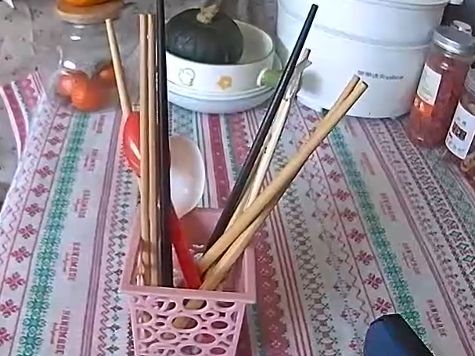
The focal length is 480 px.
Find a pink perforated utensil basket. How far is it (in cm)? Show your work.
Location: (188, 332)
Endpoints: (121, 290), (247, 310)
Size in pixels = sqrt((247 - 121)^2 + (310 - 290)^2) = 128 px
Real size ≈ 7.5 cm
Distance = focal length * real size / size in pixels = 480 * 7.5 / 128 = 28.1 cm
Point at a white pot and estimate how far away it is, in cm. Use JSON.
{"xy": [379, 11], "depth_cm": 48.4}
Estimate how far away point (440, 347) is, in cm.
33.3
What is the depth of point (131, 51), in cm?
63.4
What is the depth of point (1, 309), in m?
0.370
